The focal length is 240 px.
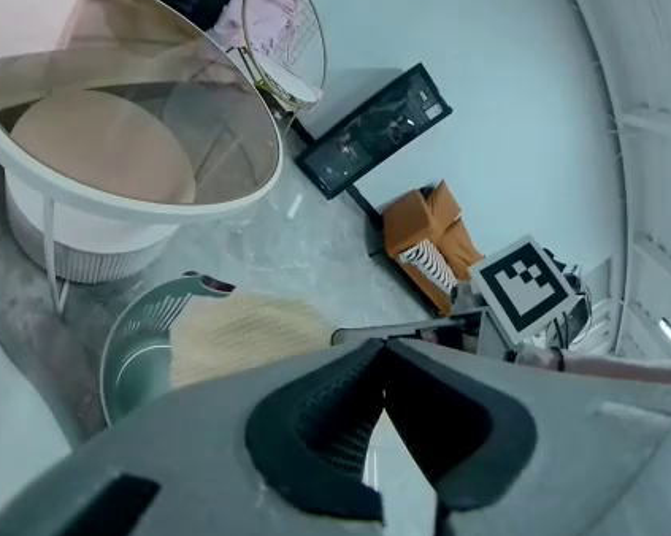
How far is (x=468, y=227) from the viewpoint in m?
2.10

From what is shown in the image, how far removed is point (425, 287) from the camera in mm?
1807

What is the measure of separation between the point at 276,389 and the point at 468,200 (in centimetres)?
232.1

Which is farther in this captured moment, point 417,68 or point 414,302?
point 414,302

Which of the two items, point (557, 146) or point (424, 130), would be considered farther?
point (557, 146)

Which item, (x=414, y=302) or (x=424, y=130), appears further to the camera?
(x=414, y=302)

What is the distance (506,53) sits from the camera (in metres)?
1.08

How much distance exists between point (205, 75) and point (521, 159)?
2359 millimetres

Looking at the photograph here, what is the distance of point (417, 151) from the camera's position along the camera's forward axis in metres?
1.73

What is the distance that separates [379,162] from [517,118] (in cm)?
133.7

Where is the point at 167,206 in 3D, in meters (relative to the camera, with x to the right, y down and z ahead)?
(-0.187, -0.059, 0.240)

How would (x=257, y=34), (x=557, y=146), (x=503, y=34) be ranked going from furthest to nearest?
(x=557, y=146) > (x=503, y=34) > (x=257, y=34)

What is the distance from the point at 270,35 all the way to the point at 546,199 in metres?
2.67

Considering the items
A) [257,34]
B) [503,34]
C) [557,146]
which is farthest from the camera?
[557,146]

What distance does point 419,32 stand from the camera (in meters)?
1.15

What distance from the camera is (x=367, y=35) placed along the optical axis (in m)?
1.24

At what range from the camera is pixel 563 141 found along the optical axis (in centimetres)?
139.4

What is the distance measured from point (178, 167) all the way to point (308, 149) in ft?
3.59

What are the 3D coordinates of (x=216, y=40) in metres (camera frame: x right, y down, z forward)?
(-0.435, -0.704, 0.548)

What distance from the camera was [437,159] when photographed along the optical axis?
1.74m

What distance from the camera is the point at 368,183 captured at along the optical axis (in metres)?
1.97

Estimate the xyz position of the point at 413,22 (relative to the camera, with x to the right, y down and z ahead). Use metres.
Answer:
(0.487, -1.760, 1.111)

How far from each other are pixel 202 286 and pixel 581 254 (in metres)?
3.79
